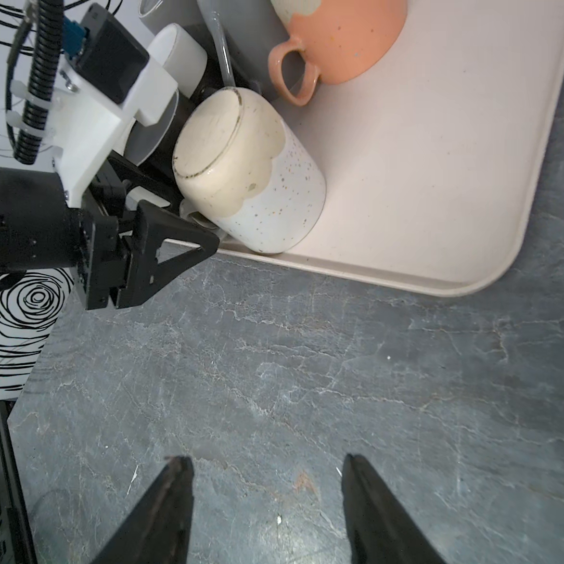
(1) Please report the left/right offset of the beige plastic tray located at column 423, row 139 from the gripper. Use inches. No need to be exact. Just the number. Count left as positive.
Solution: -4
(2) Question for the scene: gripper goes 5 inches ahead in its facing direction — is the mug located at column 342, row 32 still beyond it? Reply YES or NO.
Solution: YES
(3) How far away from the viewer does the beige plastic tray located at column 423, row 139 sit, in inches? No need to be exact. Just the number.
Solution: 9
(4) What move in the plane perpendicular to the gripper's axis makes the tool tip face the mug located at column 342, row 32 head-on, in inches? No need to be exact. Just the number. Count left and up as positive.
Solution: (-2, 5)
